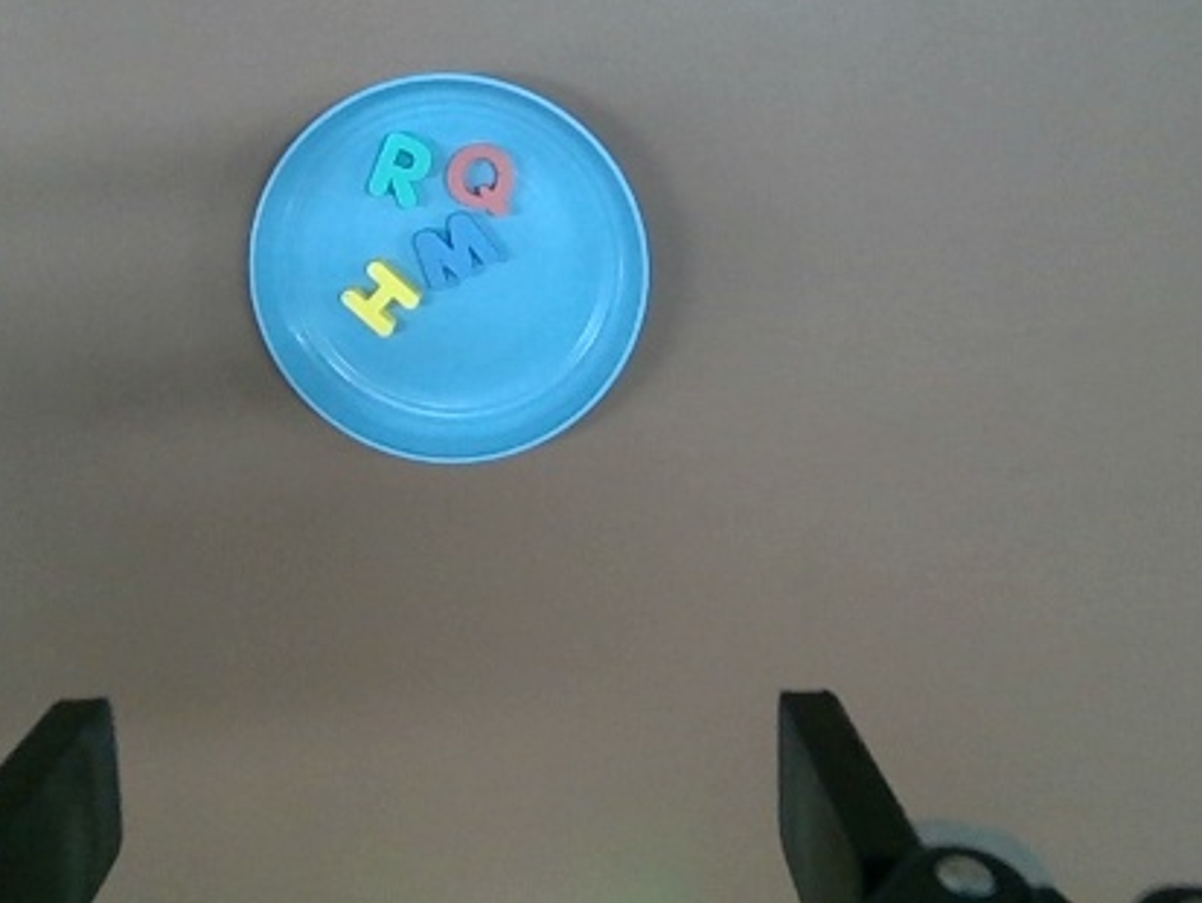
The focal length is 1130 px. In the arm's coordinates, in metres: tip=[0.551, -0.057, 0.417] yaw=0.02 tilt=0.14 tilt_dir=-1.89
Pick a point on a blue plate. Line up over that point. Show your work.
Blue plate: at (449, 237)
Where the gripper would land: (533, 211)
Error right in the picture ≈ -0.042 m
Error up in the picture ≈ -0.012 m
Picture right, in the arm's axes = (cos(yaw), sin(yaw)) = (cos(0.02), sin(0.02)) = (1.000, 0.020)
Picture up, in the arm's axes = (-sin(yaw), cos(yaw)) = (-0.020, 1.000)
Move = error right * picture right + error up * picture up = -0.042 * (1.000, 0.020) + (-0.012) * (-0.020, 1.000) = (-0.042, -0.013) m
Goal = tip + move = (0.551, -0.057) + (-0.042, -0.013) = (0.509, -0.070) m
Length of the move = sqrt((-0.042)^2 + (-0.013)^2) = 0.044 m
Lined up before moving (within 0.02 m)? 0.044 >= 0.02, so no
